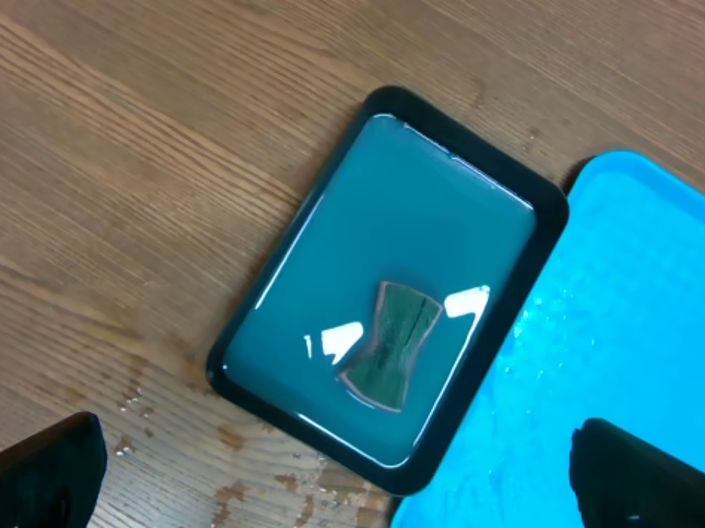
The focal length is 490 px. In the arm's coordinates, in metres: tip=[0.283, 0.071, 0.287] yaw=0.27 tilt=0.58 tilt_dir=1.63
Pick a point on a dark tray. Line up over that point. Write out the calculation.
Dark tray: pixel (271, 283)
Spot straight below the gripper: (287, 349)
Offset right in the image ~ -0.013 m
Offset up in the image ~ 0.052 m
Image right, in the arm's axes = (cos(yaw), sin(yaw)) = (cos(0.27), sin(0.27)) = (0.964, 0.267)
Image up, in the arm's axes = (-sin(yaw), cos(yaw)) = (-0.267, 0.964)
Move = offset right * image right + offset up * image up = -0.013 * (0.964, 0.267) + 0.052 * (-0.267, 0.964) = (-0.026, 0.047) m
Target = tip + move = (0.283, 0.071) + (-0.026, 0.047) = (0.257, 0.118) m
Length of the move = sqrt((-0.026)**2 + 0.047**2) = 0.054 m
Lined up to begin with (within 0.02 m)? 0.054 >= 0.02, so no
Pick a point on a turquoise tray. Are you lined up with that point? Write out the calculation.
Turquoise tray: pixel (665, 342)
Spot straight below the gripper: (287, 349)
Offset right in the image ~ 0.332 m
Offset up in the image ~ 0.007 m
Image right, in the arm's axes = (cos(yaw), sin(yaw)) = (cos(0.27), sin(0.27)) = (0.964, 0.267)
Image up, in the arm's axes = (-sin(yaw), cos(yaw)) = (-0.267, 0.964)
Move = offset right * image right + offset up * image up = 0.332 * (0.964, 0.267) + 0.007 * (-0.267, 0.964) = (0.318, 0.095) m
Target = tip + move = (0.283, 0.071) + (0.318, 0.095) = (0.601, 0.166) m
Length of the move = sqrt(0.318**2 + 0.095**2) = 0.332 m
Lined up (within 0.02 m)? 0.332 >= 0.02, so no
